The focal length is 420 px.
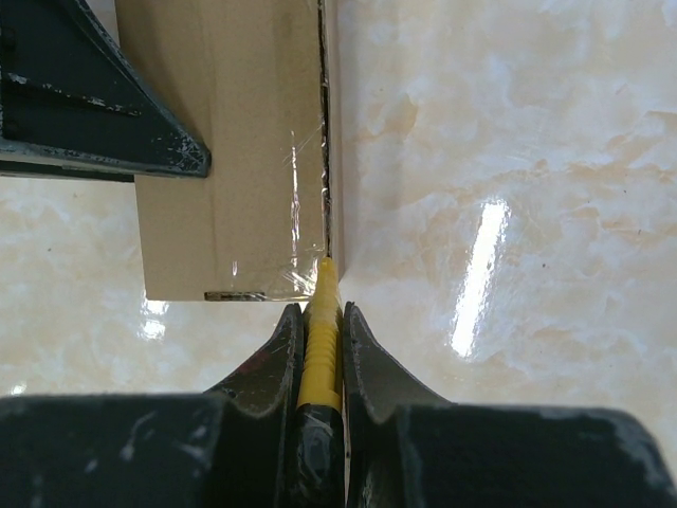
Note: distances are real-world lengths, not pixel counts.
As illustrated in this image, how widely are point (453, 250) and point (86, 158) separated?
18.1 centimetres

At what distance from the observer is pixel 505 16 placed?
209 millimetres

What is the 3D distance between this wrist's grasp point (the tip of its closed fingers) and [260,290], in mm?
59

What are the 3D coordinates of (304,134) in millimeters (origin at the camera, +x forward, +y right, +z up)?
(182, -15, 54)

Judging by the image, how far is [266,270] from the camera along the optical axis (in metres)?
0.20

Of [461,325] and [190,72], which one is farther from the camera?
[461,325]

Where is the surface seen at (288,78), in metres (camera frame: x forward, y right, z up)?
(0.179, -0.022, 0.077)

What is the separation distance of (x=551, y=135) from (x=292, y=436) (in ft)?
0.68

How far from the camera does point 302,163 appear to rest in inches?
7.25

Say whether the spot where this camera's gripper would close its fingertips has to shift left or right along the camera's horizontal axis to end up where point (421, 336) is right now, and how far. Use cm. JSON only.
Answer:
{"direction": "right", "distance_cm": 5.3}

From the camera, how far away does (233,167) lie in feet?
0.62

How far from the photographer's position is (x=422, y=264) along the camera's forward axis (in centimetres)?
23.7

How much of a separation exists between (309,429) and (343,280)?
16.1cm

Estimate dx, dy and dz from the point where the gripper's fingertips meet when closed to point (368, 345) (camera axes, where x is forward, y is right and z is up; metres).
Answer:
(-0.045, 0.011, -0.002)

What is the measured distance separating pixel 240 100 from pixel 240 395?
0.484ft

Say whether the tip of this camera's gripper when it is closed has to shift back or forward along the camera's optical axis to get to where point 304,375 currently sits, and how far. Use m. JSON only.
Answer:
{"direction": "back", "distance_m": 0.048}

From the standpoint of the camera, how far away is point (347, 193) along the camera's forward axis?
0.768 feet

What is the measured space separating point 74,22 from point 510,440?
19.0 cm

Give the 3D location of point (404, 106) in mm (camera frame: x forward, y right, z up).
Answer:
(222, 36, 81)

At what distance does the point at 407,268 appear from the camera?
23.9cm

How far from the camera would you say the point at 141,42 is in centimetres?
18.6

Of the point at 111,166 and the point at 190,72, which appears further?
the point at 190,72

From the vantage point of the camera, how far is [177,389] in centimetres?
27.0

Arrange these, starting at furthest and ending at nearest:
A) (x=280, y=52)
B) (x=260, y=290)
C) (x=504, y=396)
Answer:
(x=504, y=396) → (x=260, y=290) → (x=280, y=52)

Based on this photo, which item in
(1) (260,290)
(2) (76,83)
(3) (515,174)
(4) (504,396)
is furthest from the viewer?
(4) (504,396)

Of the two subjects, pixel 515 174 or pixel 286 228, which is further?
pixel 515 174

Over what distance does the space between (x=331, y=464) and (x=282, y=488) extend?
14 millimetres
